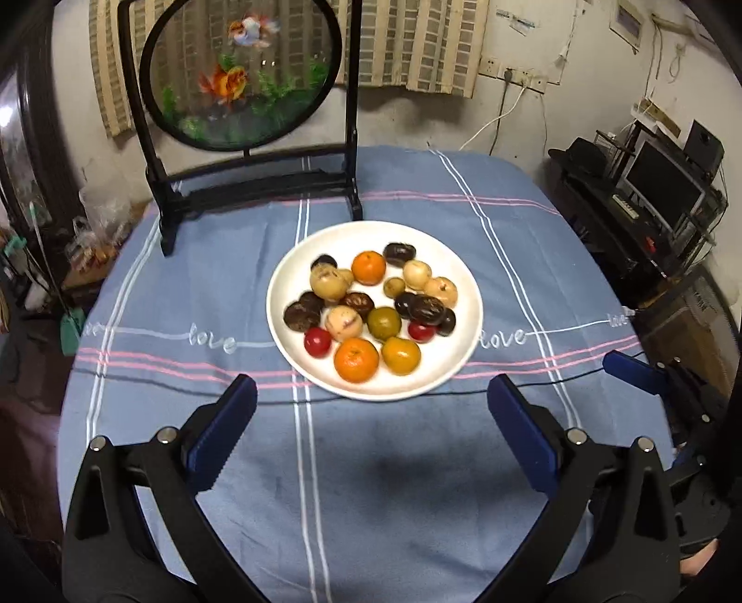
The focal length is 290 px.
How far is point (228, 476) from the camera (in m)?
0.218
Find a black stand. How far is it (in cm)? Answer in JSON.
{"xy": [176, 208], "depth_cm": 41.2}
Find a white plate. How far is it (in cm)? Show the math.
Position in the image: (444, 355)
Endpoints: (266, 300), (482, 321)
Span in pixels = √((482 - 266)² + (321 - 300)²) = 217 px
Actual span ≈ 25.3 cm
Depth = focal length · actual span / span in pixels = 290 · 25.3 / 217 = 33.8 cm
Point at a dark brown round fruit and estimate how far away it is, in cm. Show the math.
Position in the image: (398, 254)
Endpoints: (383, 251), (414, 258)
Span in pixels = √((414 - 383)² + (258 - 251)²) = 32 px
Actual span ≈ 4.1 cm
Depth = focal length · actual span / span in pixels = 290 · 4.1 / 32 = 37.2 cm
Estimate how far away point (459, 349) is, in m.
0.303
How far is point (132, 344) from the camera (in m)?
0.284
